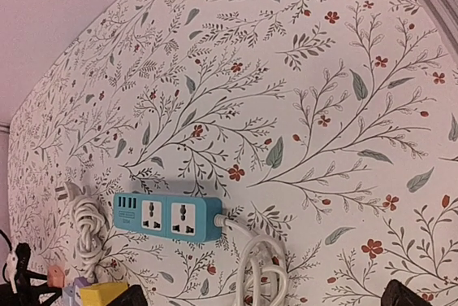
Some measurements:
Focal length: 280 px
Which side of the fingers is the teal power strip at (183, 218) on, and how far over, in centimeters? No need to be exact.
Left: 8 centimeters
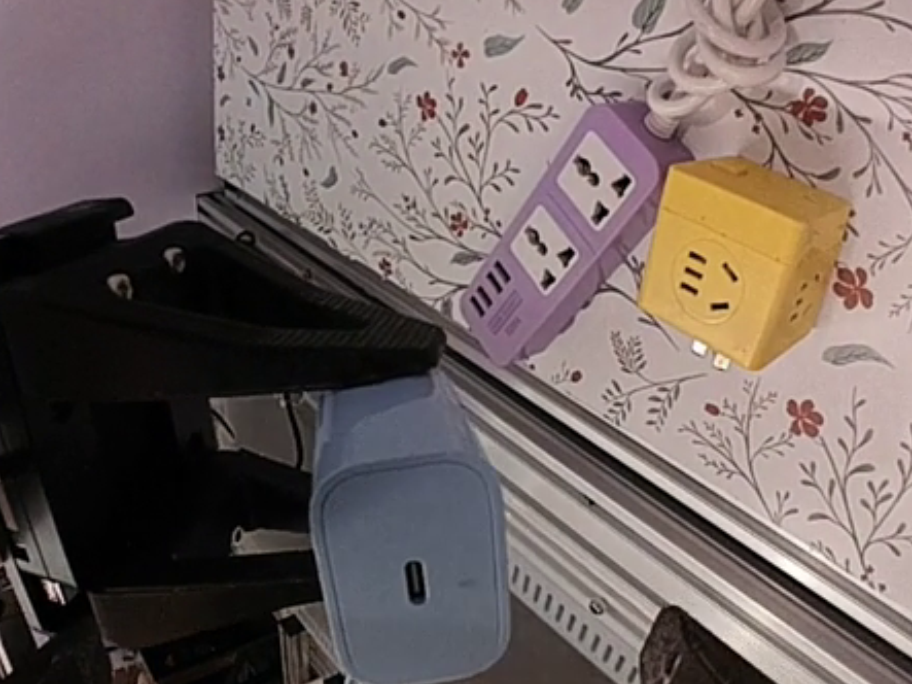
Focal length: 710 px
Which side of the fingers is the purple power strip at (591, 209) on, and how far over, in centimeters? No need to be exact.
Right: 10 centimeters
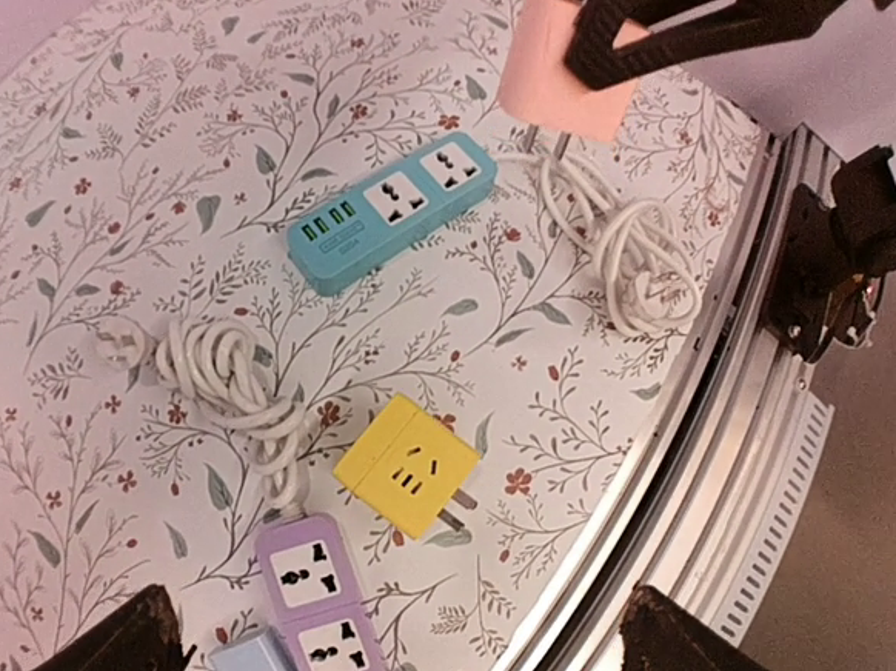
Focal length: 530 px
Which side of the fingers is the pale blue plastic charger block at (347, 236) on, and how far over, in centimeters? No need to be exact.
Left: 4 centimeters
